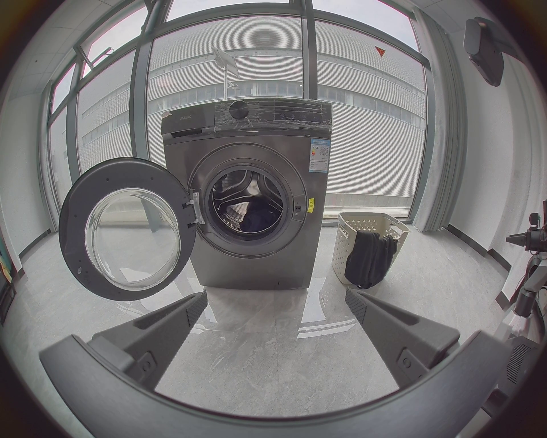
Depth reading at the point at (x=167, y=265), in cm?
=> About 39.9 cm.
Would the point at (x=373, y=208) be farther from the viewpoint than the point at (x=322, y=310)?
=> yes
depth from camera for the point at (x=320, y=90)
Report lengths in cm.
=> Its depth is about 93.4 cm.
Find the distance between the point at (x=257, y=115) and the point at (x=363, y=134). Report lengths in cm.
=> Around 120.5 cm.
